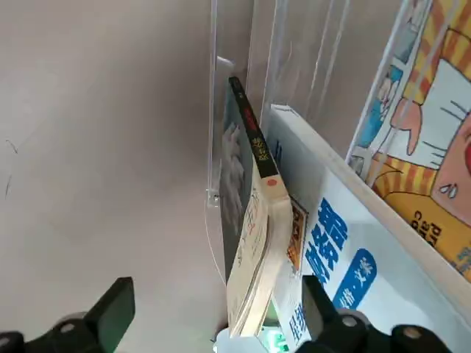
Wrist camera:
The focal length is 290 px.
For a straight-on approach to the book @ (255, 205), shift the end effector 21 mm to the right and 32 mm up.
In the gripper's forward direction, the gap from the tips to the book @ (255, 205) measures 38 mm.
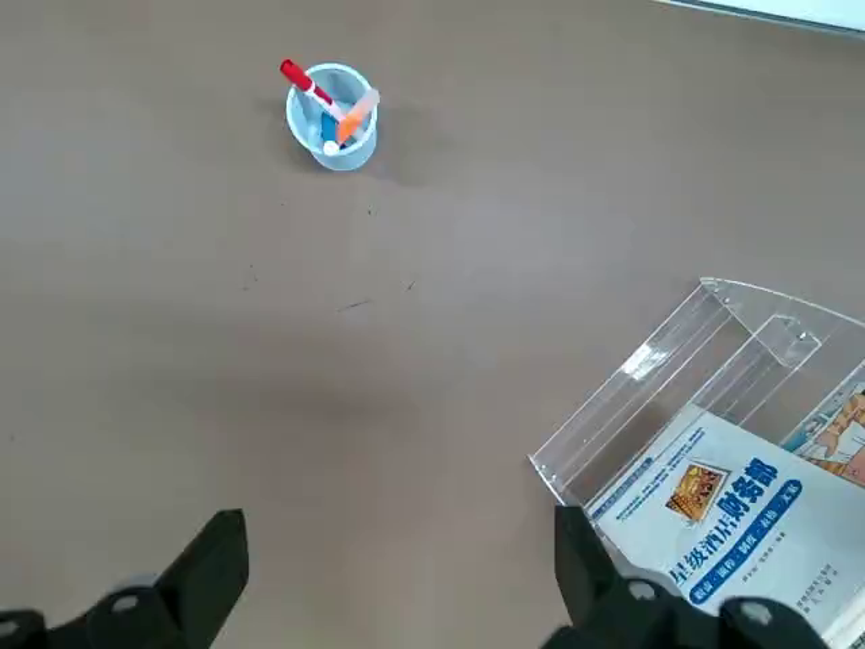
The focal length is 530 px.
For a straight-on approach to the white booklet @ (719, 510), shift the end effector 267 mm to the right and 148 mm down.
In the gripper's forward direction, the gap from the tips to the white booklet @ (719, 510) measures 302 mm.
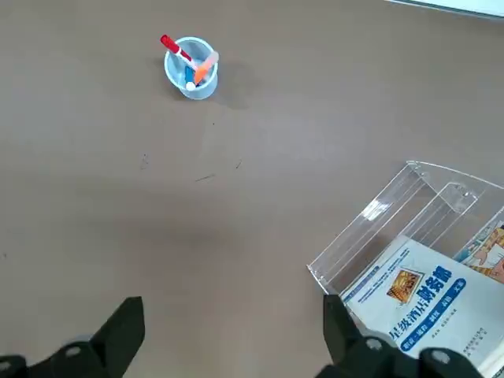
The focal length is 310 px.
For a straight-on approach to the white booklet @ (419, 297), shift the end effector 265 mm to the right and 147 mm down.
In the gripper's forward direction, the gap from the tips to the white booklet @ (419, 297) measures 300 mm.
